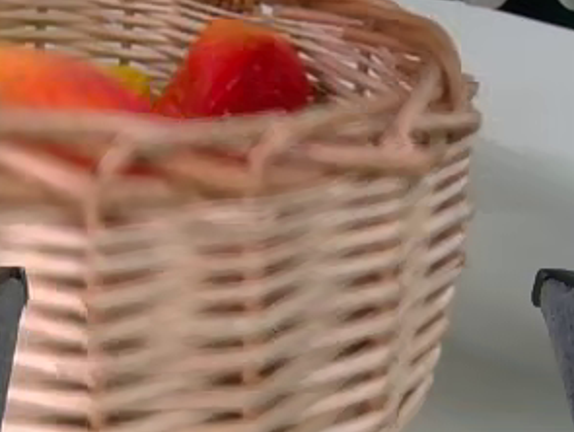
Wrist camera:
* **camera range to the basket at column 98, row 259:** 0.14 m
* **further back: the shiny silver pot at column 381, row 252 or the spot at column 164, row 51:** no shiny silver pot visible
